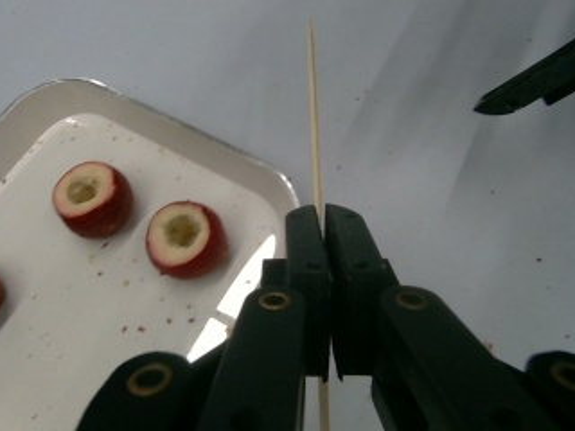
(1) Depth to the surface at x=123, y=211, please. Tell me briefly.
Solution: About 15.8 cm from the camera.
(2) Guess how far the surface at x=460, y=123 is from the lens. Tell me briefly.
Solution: Approximately 18.4 cm.
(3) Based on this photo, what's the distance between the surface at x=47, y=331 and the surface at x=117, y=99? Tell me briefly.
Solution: Best guess: 10.4 cm.
